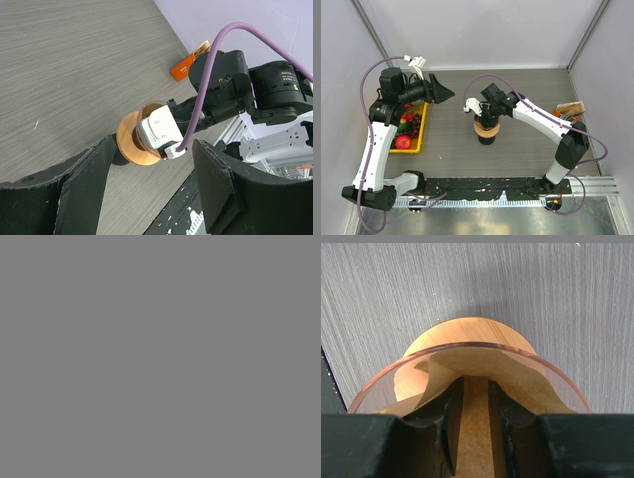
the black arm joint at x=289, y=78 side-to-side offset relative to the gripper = Right 7.0 inches
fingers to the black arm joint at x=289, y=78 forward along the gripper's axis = 4.6 inches
